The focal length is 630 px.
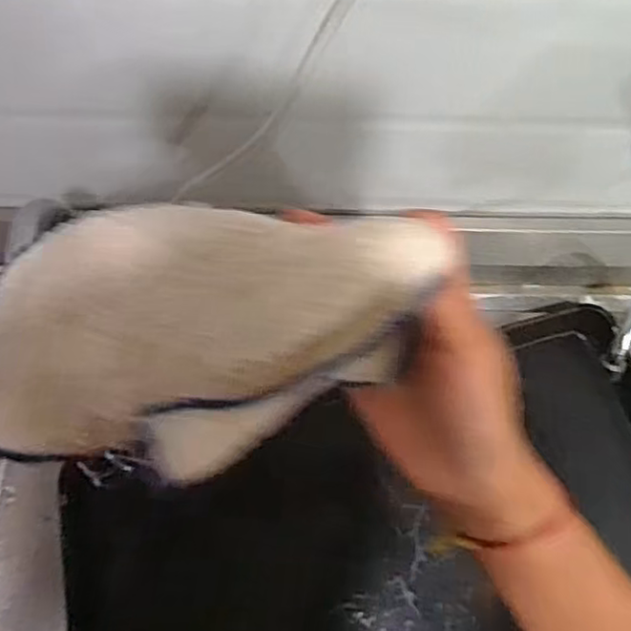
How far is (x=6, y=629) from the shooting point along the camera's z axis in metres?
0.89

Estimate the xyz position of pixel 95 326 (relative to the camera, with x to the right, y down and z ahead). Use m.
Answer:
(-0.103, 0.002, 0.315)

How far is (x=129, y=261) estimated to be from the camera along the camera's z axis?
0.989 ft

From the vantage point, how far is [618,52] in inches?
16.67

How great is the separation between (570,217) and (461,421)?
17.78 inches

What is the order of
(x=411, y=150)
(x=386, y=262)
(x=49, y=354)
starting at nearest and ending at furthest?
1. (x=386, y=262)
2. (x=49, y=354)
3. (x=411, y=150)

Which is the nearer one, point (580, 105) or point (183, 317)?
point (183, 317)

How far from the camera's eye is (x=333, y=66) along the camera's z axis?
1.444ft

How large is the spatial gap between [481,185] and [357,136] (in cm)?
17.2

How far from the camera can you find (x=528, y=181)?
0.63 metres

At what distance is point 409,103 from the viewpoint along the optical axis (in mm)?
497

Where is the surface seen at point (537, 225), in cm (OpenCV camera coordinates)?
(24.1, -9.9, 65.6)

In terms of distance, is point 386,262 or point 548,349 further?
point 548,349

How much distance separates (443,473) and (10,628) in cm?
80.3

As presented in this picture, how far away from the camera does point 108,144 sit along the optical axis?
0.66 meters

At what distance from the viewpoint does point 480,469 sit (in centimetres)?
28.0

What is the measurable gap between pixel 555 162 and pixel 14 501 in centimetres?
81.5

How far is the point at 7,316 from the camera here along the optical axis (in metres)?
0.33

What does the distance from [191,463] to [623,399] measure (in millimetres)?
586

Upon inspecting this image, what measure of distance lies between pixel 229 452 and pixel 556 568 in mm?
157

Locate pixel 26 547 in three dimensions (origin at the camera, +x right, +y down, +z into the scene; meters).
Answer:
(-0.371, 0.289, 0.920)

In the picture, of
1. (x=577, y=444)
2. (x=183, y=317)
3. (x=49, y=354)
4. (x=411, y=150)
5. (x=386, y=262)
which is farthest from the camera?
(x=577, y=444)

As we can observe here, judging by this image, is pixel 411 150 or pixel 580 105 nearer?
pixel 580 105
